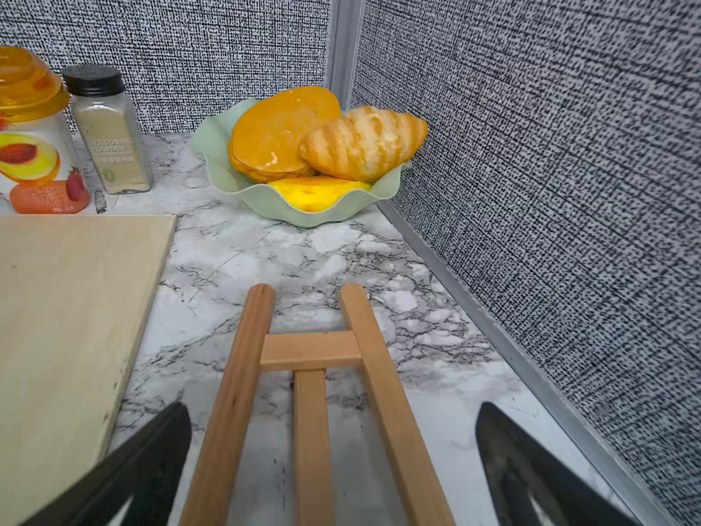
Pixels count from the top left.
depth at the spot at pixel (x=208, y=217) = 0.307 m
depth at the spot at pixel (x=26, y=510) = 0.135 m
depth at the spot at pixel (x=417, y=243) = 0.402 m
